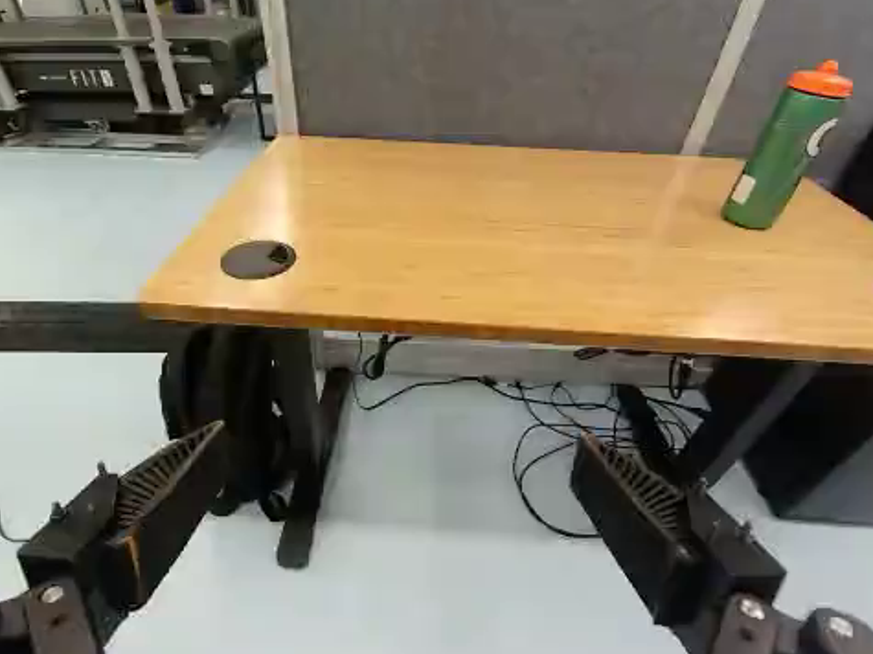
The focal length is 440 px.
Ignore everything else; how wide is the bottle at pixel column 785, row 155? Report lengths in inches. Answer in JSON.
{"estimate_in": 2.9}
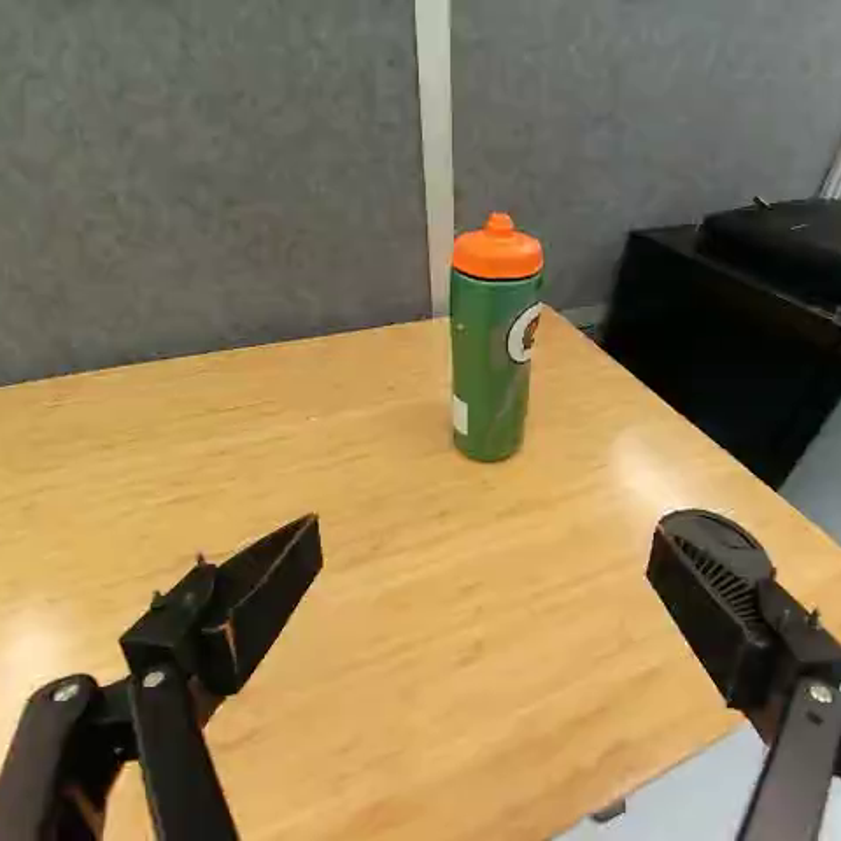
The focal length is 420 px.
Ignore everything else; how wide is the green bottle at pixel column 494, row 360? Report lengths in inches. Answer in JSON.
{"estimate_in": 2.7}
